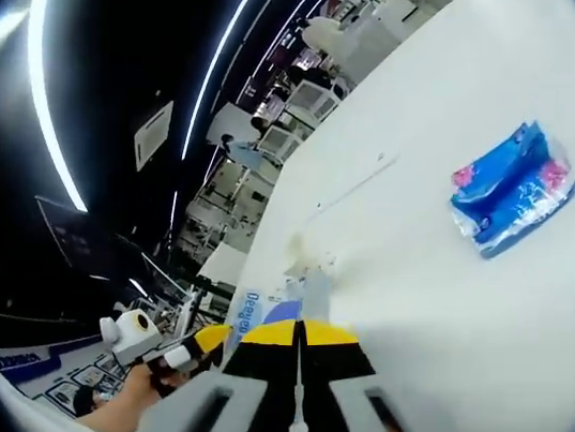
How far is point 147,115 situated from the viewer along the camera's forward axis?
8.632 feet

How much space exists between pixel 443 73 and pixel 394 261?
1.307ft

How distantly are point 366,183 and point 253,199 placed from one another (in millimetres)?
5028

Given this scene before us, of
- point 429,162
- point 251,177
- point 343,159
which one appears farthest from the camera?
point 251,177

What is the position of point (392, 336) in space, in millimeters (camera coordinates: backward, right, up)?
(-203, 114, -131)

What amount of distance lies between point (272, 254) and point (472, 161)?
58.8cm

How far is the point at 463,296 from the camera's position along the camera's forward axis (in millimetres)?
154

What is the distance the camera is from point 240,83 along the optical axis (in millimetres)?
4953

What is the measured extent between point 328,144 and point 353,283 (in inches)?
22.55

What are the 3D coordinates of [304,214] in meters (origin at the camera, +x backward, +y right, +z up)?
(-0.618, 0.047, 0.003)

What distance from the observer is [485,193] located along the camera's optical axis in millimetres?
151

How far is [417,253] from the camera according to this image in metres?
0.23

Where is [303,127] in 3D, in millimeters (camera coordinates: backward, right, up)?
(-3349, 246, 1397)

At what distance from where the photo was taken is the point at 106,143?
7.227ft

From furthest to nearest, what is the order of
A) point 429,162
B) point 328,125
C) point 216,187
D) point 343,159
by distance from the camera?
point 216,187 > point 328,125 > point 343,159 > point 429,162

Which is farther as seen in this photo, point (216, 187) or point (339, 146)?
point (216, 187)

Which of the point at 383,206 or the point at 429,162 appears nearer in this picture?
the point at 429,162

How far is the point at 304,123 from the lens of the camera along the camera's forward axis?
3.52m

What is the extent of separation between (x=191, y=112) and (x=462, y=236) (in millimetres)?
5158

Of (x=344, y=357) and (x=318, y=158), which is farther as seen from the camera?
(x=318, y=158)

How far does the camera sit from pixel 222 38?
3.07 meters

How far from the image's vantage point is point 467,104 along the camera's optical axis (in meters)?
0.23

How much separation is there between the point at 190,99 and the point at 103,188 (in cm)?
245.8
